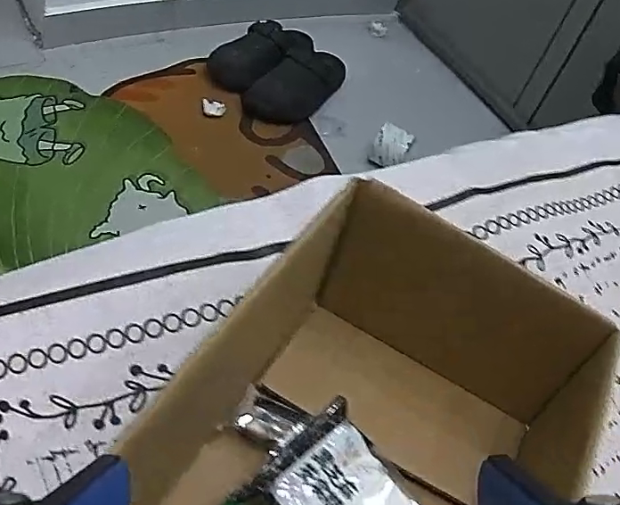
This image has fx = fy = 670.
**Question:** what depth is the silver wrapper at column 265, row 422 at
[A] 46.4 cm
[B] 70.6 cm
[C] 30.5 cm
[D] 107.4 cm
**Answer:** C

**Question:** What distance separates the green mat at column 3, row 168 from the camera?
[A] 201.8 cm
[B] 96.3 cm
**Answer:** B

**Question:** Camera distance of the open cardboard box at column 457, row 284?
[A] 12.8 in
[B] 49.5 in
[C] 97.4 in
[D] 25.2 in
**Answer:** A

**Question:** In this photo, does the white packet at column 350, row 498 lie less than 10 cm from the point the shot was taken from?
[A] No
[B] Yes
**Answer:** A

